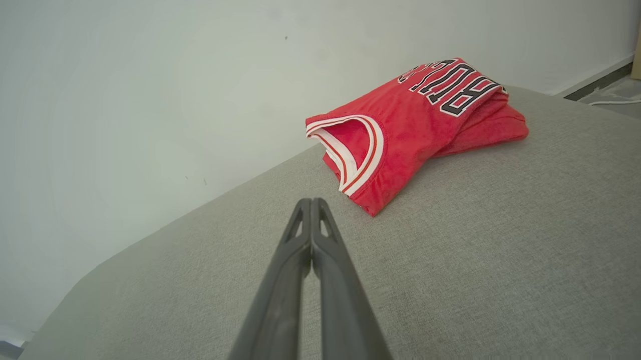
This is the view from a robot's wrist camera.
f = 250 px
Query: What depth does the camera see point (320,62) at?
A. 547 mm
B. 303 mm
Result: A.
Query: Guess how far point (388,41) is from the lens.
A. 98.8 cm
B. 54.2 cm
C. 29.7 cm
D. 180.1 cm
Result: B.
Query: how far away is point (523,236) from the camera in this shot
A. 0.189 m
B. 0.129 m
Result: A.
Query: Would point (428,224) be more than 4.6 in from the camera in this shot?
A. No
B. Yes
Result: B.
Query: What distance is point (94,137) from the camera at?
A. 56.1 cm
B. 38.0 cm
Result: A.
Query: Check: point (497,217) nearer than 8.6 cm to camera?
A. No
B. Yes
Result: A.
